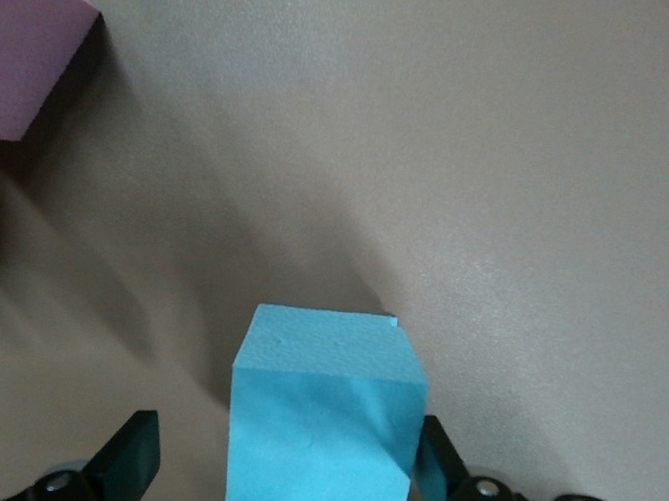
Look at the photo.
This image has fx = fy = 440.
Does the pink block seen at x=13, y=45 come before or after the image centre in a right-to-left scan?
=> after
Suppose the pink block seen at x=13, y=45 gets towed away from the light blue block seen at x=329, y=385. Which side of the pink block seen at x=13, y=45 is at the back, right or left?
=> right
